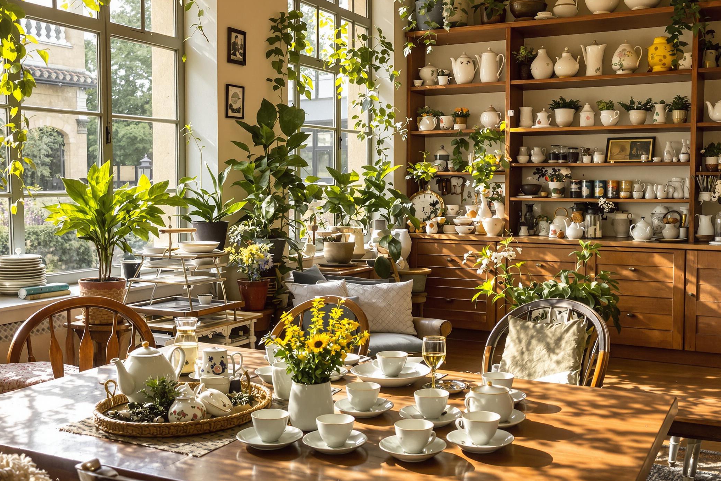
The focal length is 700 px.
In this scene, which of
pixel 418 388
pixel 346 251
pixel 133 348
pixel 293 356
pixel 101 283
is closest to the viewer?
pixel 293 356

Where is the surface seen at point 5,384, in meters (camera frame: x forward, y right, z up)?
(2.69, -1.34, -0.55)

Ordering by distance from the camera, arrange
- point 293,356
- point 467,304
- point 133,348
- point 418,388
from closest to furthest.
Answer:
point 293,356 → point 418,388 → point 133,348 → point 467,304

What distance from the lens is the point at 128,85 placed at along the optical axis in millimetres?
4071

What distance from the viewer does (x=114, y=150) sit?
13.1ft

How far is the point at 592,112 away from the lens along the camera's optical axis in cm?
598

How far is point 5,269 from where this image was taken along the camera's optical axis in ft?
11.2

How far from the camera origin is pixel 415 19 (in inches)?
261

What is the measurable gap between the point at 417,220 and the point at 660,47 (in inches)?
94.2

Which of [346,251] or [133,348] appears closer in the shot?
[133,348]

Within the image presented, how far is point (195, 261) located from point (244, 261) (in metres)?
0.48

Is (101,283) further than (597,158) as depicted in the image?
No

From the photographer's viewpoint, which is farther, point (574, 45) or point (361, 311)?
point (574, 45)

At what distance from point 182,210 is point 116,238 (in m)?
0.82

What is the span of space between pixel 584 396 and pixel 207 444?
1.09 meters

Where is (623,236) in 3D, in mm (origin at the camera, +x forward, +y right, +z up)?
(5933, 2258, 33)

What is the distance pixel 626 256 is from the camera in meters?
5.45

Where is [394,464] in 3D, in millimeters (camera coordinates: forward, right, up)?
(1506, 74, -481)

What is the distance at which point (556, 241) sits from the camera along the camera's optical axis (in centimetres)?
574

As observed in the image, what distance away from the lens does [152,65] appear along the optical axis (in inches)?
167

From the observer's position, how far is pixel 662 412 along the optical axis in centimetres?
188

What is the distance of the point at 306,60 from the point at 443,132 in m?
1.59

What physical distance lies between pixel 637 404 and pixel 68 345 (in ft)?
7.57
